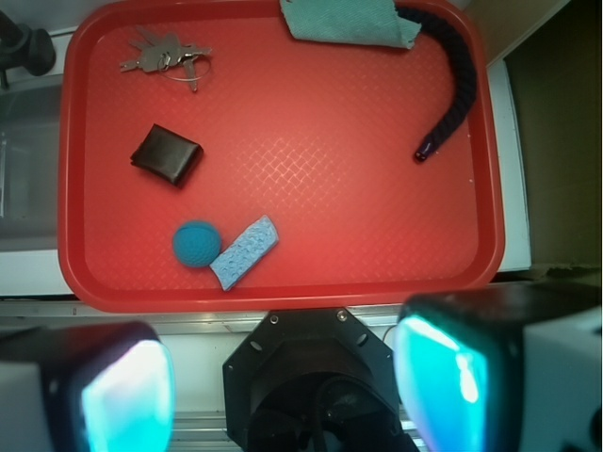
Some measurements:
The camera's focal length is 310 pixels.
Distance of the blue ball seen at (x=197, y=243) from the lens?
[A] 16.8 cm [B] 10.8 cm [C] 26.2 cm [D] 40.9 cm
[C]
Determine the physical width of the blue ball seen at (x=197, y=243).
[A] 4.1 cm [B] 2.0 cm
[A]
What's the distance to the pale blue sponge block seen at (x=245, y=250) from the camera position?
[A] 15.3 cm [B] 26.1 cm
[B]
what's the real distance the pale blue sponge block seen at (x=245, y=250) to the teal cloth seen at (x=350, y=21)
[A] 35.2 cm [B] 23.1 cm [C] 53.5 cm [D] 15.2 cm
[B]
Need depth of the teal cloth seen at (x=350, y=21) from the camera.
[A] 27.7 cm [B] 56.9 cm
[A]
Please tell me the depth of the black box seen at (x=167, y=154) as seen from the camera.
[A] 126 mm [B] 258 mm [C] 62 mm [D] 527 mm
[B]
